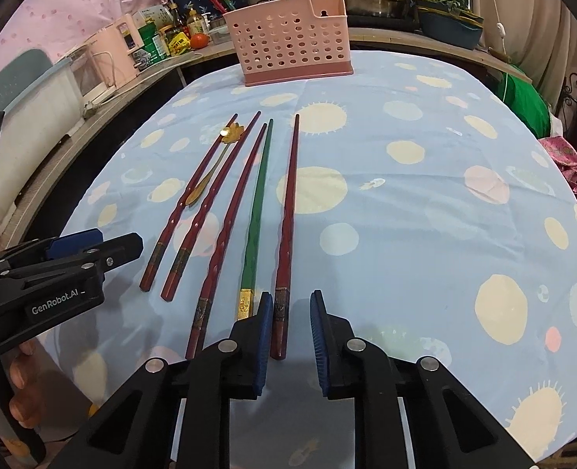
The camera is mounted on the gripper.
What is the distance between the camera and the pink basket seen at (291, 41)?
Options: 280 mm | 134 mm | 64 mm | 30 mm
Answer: 280 mm
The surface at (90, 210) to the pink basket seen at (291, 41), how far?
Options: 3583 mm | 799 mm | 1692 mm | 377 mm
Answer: 377 mm
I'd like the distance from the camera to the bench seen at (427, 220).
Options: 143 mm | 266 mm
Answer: 143 mm
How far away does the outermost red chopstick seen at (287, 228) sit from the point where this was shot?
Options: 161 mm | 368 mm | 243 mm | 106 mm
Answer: 161 mm
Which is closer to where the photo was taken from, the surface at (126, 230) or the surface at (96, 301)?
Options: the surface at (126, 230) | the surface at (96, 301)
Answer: the surface at (96, 301)
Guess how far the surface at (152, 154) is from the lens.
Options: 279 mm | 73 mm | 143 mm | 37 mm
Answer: 279 mm
